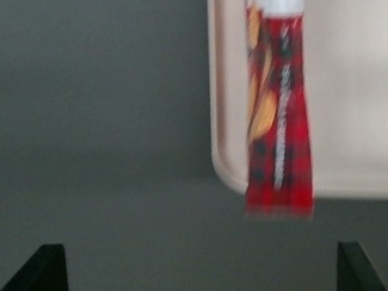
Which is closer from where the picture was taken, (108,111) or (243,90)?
(243,90)

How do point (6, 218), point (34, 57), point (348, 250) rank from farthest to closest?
point (6, 218) → point (34, 57) → point (348, 250)

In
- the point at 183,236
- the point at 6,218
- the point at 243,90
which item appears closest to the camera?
the point at 243,90

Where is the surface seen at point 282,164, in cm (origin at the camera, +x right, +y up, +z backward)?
(5.1, -1.0, -26.4)

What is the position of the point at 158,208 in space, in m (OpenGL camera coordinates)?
(-0.030, -0.053, -0.409)

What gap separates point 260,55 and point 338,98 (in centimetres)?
12.1

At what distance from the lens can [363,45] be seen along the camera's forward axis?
0.33 m

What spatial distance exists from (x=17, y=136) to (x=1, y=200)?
0.07 metres

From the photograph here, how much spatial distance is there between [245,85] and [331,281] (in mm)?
186

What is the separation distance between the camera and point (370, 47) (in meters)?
0.33

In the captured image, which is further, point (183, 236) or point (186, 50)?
point (183, 236)

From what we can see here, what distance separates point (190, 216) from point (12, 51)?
0.20 meters

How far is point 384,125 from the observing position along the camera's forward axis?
1.139 ft

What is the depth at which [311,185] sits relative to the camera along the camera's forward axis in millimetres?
270

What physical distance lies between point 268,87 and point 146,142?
0.531 feet

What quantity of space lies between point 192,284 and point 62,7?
262 mm

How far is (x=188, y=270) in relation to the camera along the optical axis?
1.393ft

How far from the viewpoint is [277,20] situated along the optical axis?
237 mm

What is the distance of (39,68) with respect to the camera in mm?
387

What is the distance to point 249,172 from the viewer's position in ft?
0.90

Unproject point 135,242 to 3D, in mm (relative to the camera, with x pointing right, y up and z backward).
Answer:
(-51, -85, -425)

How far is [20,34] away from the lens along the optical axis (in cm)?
38.1

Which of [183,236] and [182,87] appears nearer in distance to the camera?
[182,87]
